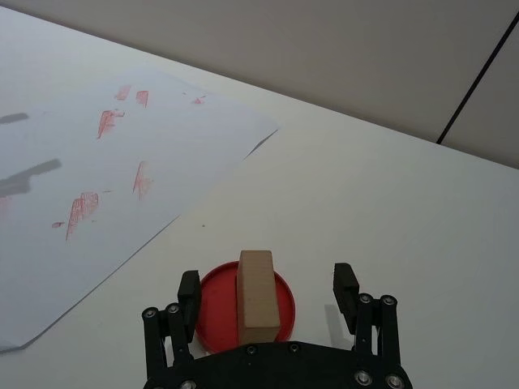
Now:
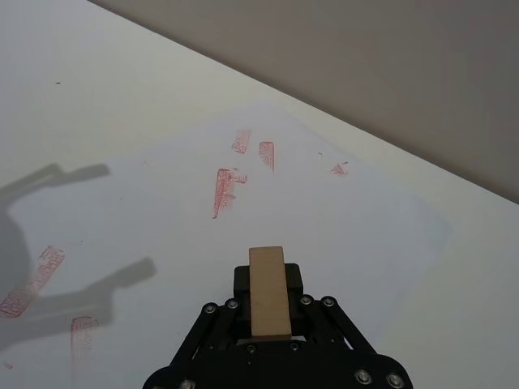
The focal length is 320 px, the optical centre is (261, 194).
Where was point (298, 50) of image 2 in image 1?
[174, 36]
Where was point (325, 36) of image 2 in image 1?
[189, 22]
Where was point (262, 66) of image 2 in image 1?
[152, 52]
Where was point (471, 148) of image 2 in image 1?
[305, 87]
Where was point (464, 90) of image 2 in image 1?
[285, 45]
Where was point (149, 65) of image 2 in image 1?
[58, 58]
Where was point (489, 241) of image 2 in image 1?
[305, 139]
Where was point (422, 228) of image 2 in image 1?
[257, 136]
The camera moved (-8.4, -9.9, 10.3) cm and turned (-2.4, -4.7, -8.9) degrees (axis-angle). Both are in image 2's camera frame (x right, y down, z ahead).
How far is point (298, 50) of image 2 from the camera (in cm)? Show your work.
Same point in image 1: (174, 36)
Lens distortion: small
Corrected for the turn = (174, 36) rotated by (2.4, 4.7, 8.9) degrees = (226, 12)
Shift in x = 226 - 298 = -72 px
Pixels from centre = 226 - 261 = -35 px
Depth = (focal length * move right - pixels from centre * move ahead) / shift = (320 * (-8.4) - (-35) * 10.3) / (-72) = (-2688 - (-360.5)) / (-72) = -2327.5 / (-72) = 32.3 cm
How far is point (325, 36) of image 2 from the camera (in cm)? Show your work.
Same point in image 1: (189, 22)
Lens distortion: small
Corrected for the turn = (189, 22) rotated by (2.4, 4.7, 8.9) degrees = (243, -1)
Shift in x = 243 - 325 = -82 px
Pixels from centre = 243 - 261 = -18 px
Depth = (focal length * move right - pixels from centre * move ahead) / shift = (320 * (-8.4) - (-18) * 10.3) / (-82) = (-2688 - (-185.4)) / (-82) = -2502.6 / (-82) = 30.5 cm
